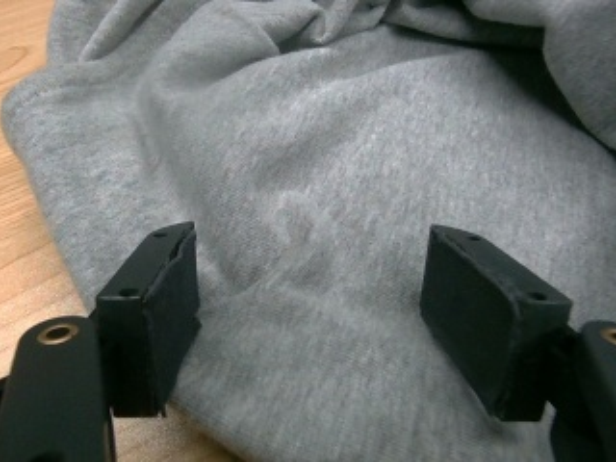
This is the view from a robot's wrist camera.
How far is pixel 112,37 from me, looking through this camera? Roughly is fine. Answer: 0.11 m
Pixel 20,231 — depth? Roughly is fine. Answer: 0.12 m
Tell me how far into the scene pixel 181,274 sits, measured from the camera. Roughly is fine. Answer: 0.08 m
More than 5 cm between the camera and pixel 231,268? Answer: yes
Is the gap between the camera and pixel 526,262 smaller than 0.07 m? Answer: no
